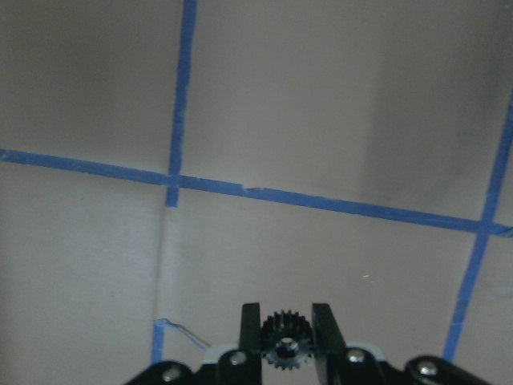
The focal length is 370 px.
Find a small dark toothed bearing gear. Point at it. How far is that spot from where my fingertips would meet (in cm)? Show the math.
Where the fingertips would meet: pixel (285, 326), depth ≈ 16.0 cm
Small dark toothed bearing gear: pixel (285, 330), depth ≈ 13.4 cm
Ahead = object depth - fingertip depth = 13.4 - 16.0 = -2.6 cm
Right of the fingertips ≈ -0.2 cm
Down from the fingertips ≈ -0.8 cm
Total distance = √(ahead² + right² + down²) = √((-2.6)² + (-0.2)² + (-0.8)²) = 2.7 cm
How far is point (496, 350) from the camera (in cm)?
31.5
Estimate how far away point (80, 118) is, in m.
0.290
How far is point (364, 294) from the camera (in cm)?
31.0
